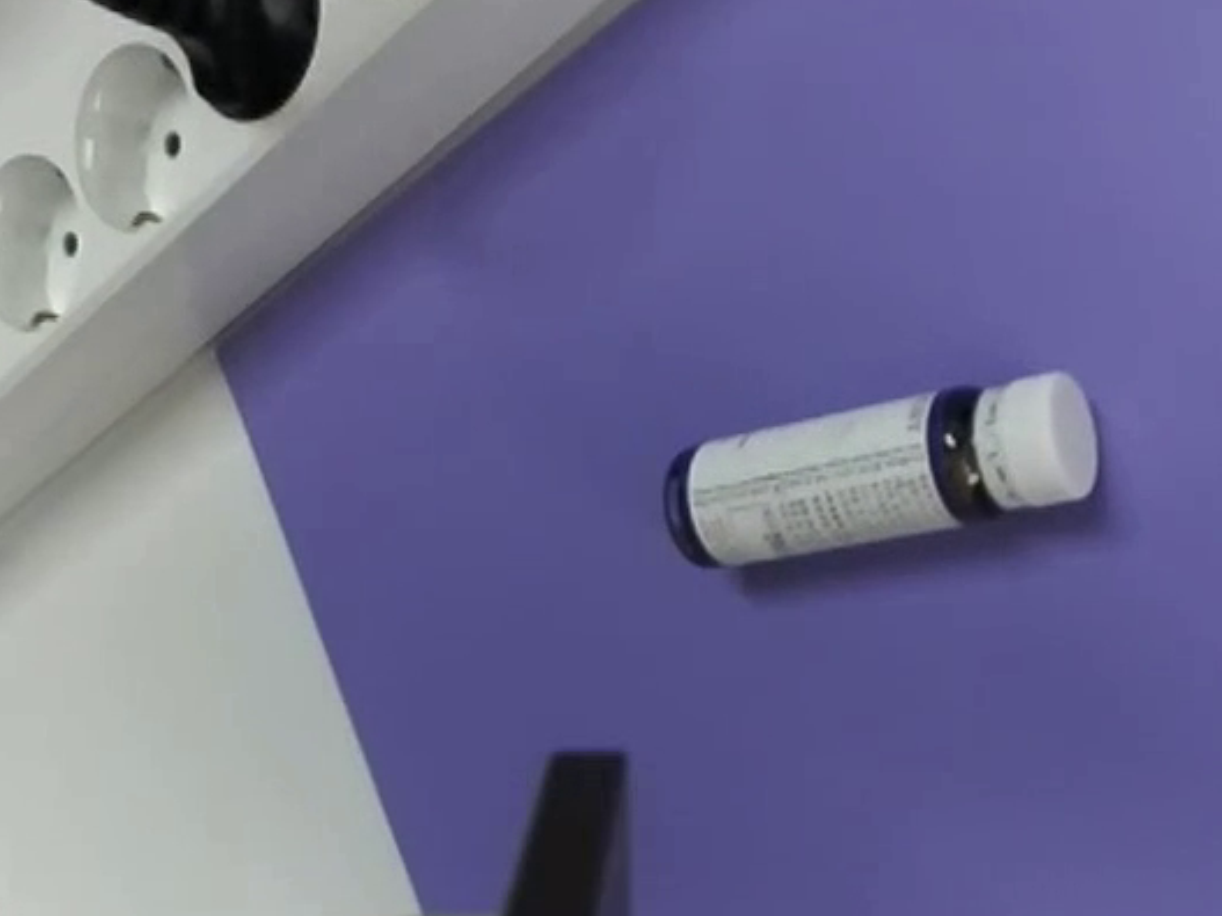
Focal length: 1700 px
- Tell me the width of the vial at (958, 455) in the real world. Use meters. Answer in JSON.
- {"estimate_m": 0.024}
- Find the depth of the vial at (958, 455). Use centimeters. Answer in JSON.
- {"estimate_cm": 29.2}
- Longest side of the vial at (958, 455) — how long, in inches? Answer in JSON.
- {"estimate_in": 3.2}
